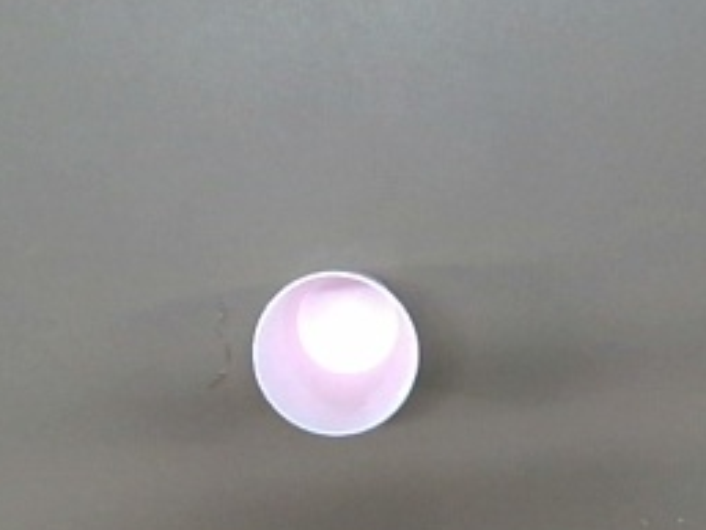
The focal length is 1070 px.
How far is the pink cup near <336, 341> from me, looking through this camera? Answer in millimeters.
Roughly 559 mm
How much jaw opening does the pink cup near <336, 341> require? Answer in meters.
Roughly 0.083 m
